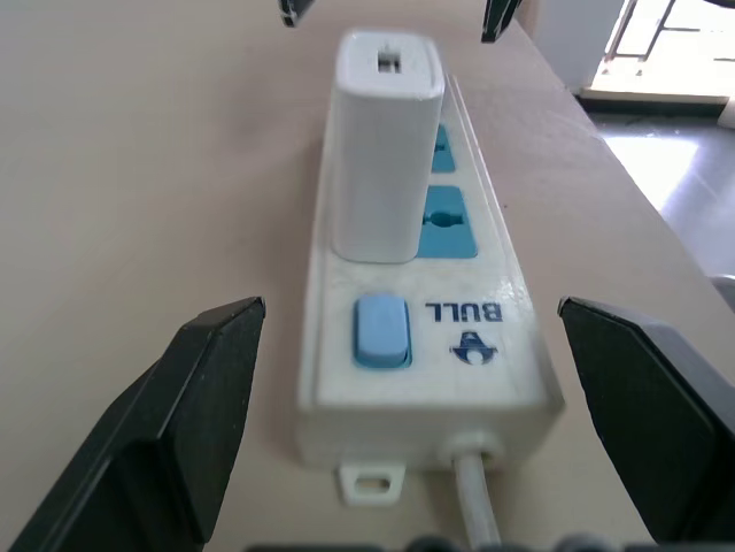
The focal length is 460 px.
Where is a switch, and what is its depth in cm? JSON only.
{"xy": [379, 330], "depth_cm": 10.3}
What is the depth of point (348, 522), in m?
0.11
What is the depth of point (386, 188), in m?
0.11
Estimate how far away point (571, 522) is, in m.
0.11
